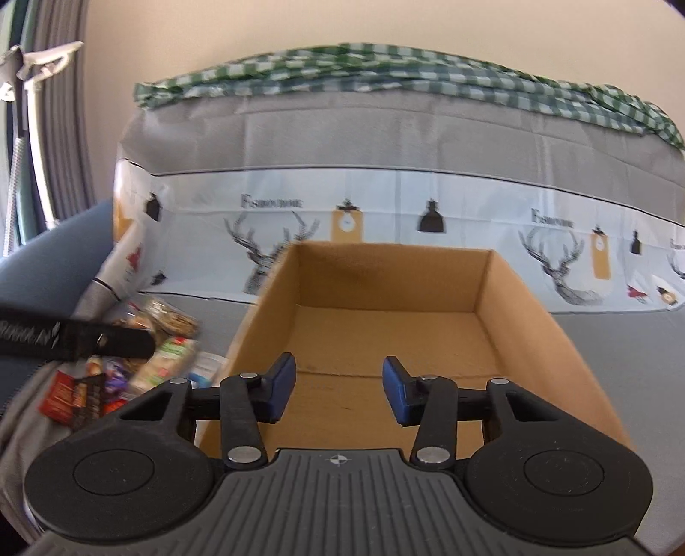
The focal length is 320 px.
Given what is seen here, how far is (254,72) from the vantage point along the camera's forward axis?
0.528m

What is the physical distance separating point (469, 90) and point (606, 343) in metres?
0.555

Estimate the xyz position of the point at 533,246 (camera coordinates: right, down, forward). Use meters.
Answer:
(0.415, -0.087, 0.592)

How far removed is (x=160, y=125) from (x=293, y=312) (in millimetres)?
532

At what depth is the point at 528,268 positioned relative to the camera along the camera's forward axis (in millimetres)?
590

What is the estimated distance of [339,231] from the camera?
616 millimetres

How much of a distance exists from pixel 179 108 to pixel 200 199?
222mm

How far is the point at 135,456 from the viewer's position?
49 millimetres

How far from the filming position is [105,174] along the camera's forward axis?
0.819m

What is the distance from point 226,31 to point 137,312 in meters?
0.759

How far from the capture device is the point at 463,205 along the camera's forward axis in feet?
1.945

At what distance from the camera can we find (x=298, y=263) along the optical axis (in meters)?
0.427

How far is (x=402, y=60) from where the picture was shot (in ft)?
1.757

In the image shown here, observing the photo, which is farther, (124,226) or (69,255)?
(124,226)

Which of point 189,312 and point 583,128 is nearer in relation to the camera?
point 189,312

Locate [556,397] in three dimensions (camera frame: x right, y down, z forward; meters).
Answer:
(0.197, 0.100, 0.228)
